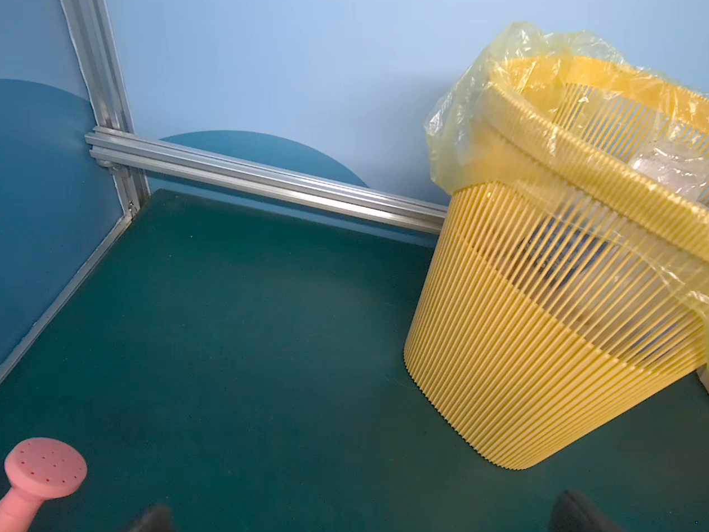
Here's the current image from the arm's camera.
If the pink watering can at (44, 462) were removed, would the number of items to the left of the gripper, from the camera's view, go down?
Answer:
yes
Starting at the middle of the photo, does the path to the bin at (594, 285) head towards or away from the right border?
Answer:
towards
